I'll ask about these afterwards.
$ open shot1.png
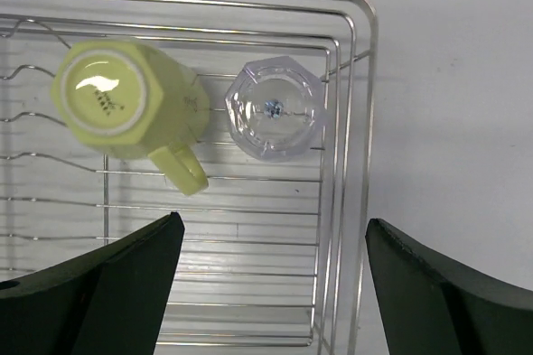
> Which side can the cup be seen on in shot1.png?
left
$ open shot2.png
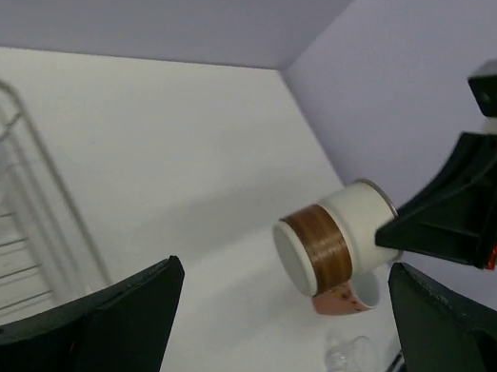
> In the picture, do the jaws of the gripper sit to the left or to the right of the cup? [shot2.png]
left
